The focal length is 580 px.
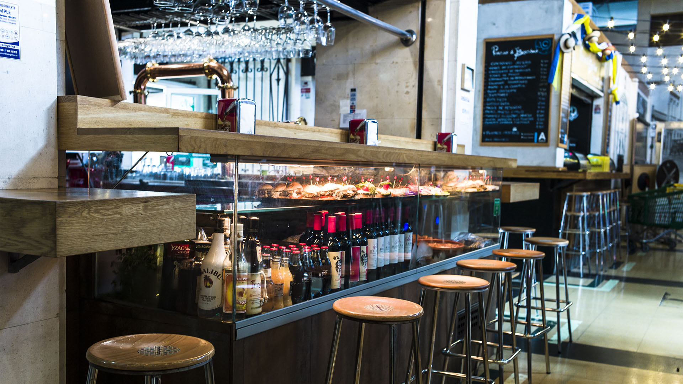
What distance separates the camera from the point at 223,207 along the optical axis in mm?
1812

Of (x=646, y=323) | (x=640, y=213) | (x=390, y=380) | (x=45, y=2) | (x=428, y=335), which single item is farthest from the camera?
(x=640, y=213)

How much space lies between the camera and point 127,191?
5.16ft

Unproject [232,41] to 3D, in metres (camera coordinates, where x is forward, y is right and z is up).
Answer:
(4.40, -0.83, 1.15)

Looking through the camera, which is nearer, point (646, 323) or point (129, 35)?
point (646, 323)

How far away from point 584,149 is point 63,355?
10133mm

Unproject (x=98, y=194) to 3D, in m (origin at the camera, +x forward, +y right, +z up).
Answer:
(1.44, -0.61, -0.01)

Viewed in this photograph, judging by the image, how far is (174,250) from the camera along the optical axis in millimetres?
1938

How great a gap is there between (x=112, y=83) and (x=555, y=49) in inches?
243

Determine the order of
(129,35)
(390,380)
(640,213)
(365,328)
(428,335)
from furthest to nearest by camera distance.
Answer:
(640,213) > (129,35) > (428,335) > (365,328) > (390,380)

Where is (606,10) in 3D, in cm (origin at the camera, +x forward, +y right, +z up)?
(1259, 580, 398)

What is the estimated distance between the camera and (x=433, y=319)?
2576 mm

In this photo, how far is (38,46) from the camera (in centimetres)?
167

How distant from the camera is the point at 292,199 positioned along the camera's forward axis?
217 centimetres

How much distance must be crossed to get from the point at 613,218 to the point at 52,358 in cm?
880

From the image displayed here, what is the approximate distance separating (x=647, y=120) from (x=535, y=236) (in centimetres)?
1179

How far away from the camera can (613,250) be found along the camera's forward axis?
855cm

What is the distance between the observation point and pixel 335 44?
16.3ft

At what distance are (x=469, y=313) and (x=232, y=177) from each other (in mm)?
1392

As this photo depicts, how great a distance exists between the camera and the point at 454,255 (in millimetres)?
3545

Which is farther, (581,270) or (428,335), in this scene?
(581,270)

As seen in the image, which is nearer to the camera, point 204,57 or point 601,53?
point 204,57

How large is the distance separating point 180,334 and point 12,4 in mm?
1048
